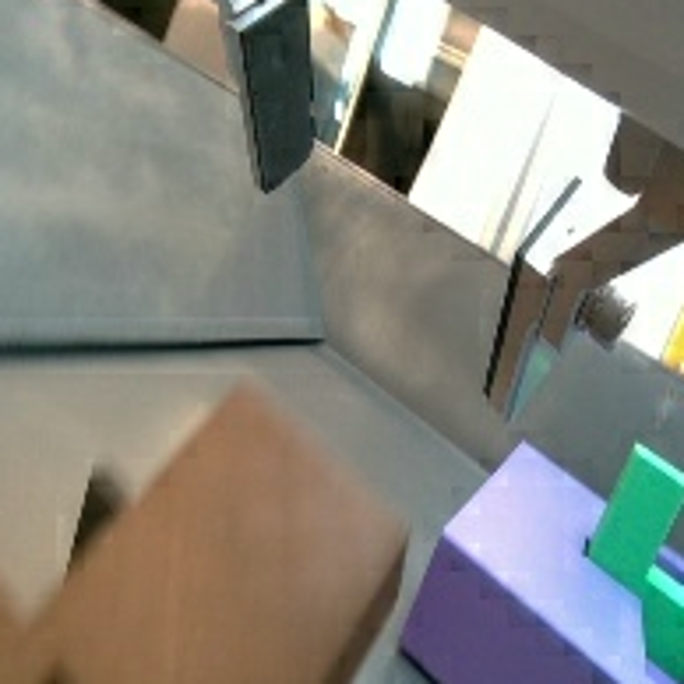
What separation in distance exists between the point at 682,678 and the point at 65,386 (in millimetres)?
365

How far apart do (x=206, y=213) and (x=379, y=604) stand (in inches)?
15.49

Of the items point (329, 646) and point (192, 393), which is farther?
point (192, 393)

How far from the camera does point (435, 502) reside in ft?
1.394

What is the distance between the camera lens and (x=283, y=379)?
0.480 metres

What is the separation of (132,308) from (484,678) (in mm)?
285

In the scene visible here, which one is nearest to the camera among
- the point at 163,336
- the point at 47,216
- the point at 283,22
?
the point at 283,22

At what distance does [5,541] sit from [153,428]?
114 mm

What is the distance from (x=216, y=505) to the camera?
13.9cm

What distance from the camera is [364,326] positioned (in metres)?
0.600

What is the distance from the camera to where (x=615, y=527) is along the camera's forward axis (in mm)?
306

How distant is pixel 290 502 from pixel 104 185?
31.4cm

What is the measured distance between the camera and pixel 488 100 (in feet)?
2.129

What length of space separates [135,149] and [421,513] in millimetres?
297

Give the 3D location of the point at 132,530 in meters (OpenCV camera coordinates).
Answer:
(-0.052, 0.035, 0.135)

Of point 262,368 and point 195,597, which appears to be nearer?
point 195,597

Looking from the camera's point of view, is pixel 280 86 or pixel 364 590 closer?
pixel 364 590

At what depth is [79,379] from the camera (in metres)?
0.324

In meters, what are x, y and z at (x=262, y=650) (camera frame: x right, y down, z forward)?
(-0.018, 0.051, 0.120)

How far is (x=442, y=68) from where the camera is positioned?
243.0 cm

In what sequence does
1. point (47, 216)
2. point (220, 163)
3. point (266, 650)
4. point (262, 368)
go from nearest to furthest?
point (266, 650) < point (47, 216) < point (262, 368) < point (220, 163)

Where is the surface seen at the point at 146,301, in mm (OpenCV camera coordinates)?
(-139, -21, 395)

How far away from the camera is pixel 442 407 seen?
554 millimetres
